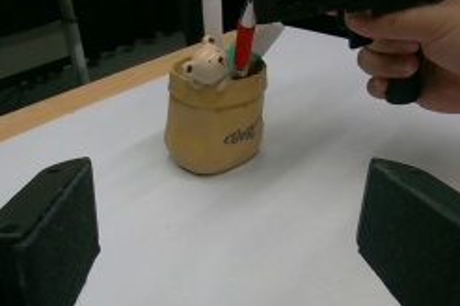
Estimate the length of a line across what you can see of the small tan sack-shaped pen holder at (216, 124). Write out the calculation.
True size ≈ 7.4 cm
Edges: (168, 116), (262, 118)
Size in pixels = √((262 - 168)² + (118 - 116)²) = 94 px
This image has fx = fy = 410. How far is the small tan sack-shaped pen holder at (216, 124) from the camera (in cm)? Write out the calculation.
Depth = focal length · true size / size in pixels = 410 · 7.4 / 94 = 32.3 cm
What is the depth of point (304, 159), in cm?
34.9
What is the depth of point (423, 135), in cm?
37.1
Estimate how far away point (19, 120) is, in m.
0.470
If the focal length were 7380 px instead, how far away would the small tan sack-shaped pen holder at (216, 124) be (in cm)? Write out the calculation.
Depth = focal length · true size / size in pixels = 7380 · 7.4 / 94 = 581.0 cm
